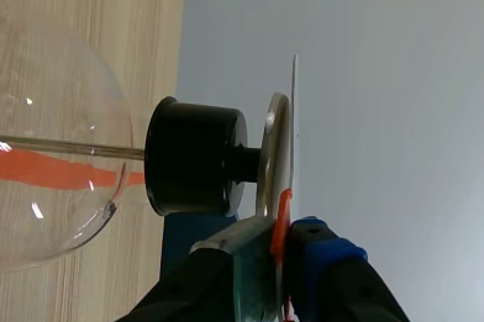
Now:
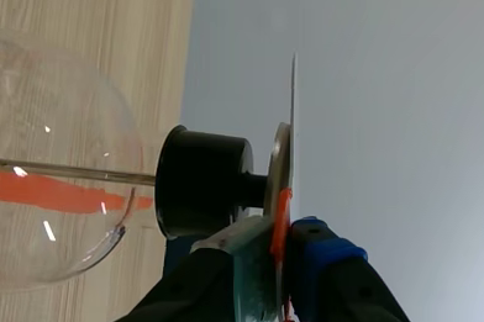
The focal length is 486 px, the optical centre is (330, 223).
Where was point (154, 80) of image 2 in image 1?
[148, 53]
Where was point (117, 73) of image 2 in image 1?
[108, 45]
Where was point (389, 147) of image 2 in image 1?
[389, 121]
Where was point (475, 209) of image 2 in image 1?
[477, 183]
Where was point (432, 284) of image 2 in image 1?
[433, 259]
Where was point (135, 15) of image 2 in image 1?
out of view
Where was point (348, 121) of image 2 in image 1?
[348, 95]
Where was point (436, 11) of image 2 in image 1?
out of view
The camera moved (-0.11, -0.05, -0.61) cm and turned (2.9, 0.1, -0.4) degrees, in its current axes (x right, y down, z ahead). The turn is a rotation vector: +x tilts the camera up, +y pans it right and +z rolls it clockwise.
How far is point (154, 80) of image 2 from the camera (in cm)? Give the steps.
Same point in image 1: (148, 53)
Lens distortion: small
Without the rotation = (148, 53) rotated by (-2.9, -0.1, 0.4) degrees = (151, 79)
Parallax in x = 151 - 154 = -3 px, too small to triangulate
Depth ≈ 44.5 cm
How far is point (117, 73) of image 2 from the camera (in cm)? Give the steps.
Same point in image 1: (108, 45)
Lens distortion: small
Without the rotation = (108, 45) rotated by (-2.9, -0.1, 0.4) degrees = (112, 71)
Parallax in x = 112 - 117 = -5 px, too small to triangulate
Depth ≈ 36.7 cm
